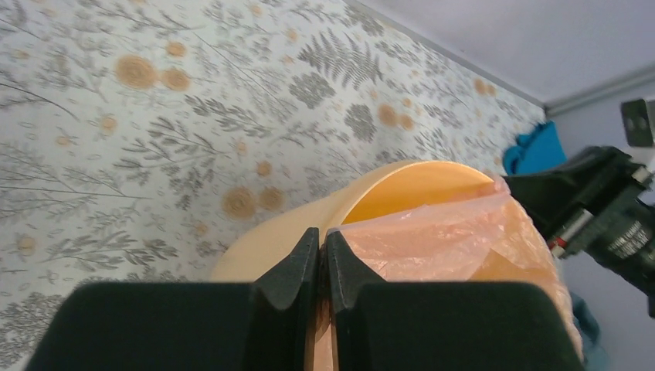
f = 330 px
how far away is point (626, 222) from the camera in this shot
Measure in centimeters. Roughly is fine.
25 centimeters.
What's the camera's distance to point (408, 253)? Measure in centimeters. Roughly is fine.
19 centimeters.
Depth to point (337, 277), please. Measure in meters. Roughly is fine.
0.08 meters.
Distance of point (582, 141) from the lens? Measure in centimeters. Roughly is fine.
80 centimeters.
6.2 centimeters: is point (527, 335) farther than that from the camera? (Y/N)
N.
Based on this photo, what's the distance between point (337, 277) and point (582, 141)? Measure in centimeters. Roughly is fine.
96 centimeters.
